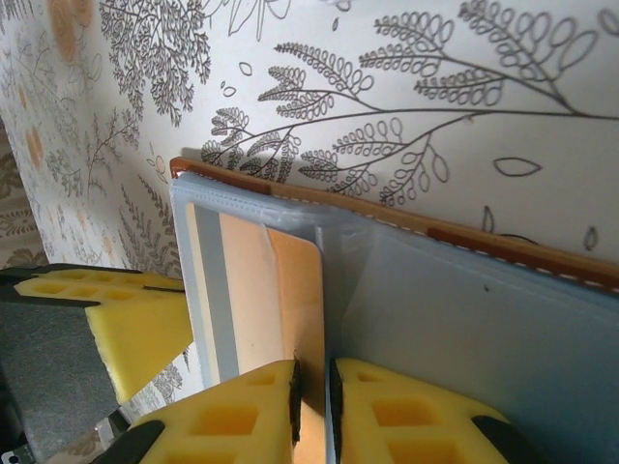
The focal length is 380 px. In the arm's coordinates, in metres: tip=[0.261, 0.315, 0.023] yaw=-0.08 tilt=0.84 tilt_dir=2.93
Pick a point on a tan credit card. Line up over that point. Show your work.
Tan credit card: pixel (280, 290)
Going straight down, the gripper lands at: (317, 375)
Offset right in the image ≈ -0.011 m
Offset up in the image ≈ 0.020 m
Image right, in the arm's axes = (cos(yaw), sin(yaw)) = (cos(-0.08), sin(-0.08)) = (0.997, -0.080)
Image up, in the arm's axes = (-sin(yaw), cos(yaw)) = (0.080, 0.997)
Move = offset right · image right + offset up · image up = -0.011 · (0.997, -0.080) + 0.020 · (0.080, 0.997) = (-0.009, 0.021) m
New position = tip + move = (0.261, 0.315) + (-0.009, 0.021) = (0.252, 0.336) m
Distance to move = √((-0.009)² + 0.021²) = 0.023 m
Lined up to begin with (within 0.02 m)? 0.023 ≥ 0.02, so no
